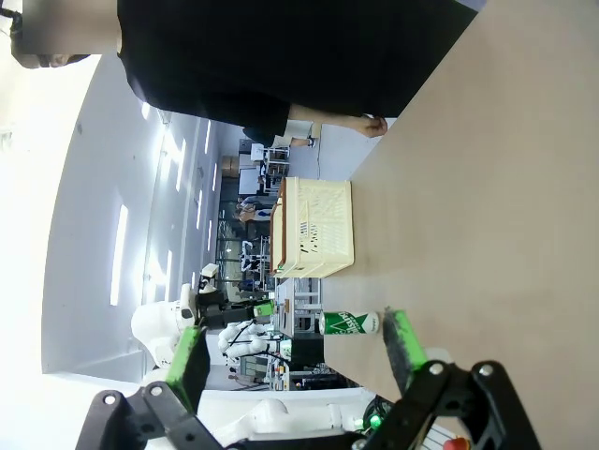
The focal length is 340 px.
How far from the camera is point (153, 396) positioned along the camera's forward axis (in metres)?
0.09

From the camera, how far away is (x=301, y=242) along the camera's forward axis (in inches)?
32.79

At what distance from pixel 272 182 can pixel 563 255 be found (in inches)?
181.40

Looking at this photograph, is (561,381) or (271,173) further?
(271,173)

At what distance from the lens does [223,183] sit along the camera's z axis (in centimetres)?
471.5

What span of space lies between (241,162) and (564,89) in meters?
4.71

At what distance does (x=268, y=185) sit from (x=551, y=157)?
457.6 cm

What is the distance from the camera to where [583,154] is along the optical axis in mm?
215

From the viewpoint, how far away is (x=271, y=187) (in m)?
4.76

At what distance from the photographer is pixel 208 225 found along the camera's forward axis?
14.974 feet

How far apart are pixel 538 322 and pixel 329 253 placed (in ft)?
1.94

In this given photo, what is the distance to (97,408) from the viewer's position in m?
0.08

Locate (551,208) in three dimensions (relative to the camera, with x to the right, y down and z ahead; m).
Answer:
(0.247, -0.026, 0.262)

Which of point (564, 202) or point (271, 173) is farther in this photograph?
point (271, 173)

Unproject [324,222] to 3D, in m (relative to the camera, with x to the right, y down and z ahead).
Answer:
(0.072, -0.032, 0.856)

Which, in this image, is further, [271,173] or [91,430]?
[271,173]

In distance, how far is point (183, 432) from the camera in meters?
0.08

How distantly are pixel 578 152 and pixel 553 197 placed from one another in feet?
0.18

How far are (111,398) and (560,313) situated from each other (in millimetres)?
342

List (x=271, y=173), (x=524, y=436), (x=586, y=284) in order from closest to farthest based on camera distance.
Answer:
1. (x=524, y=436)
2. (x=586, y=284)
3. (x=271, y=173)

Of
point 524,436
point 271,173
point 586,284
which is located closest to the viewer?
point 524,436

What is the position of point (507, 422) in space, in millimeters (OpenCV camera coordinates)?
(57, 51, 69)

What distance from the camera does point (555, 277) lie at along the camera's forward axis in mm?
254
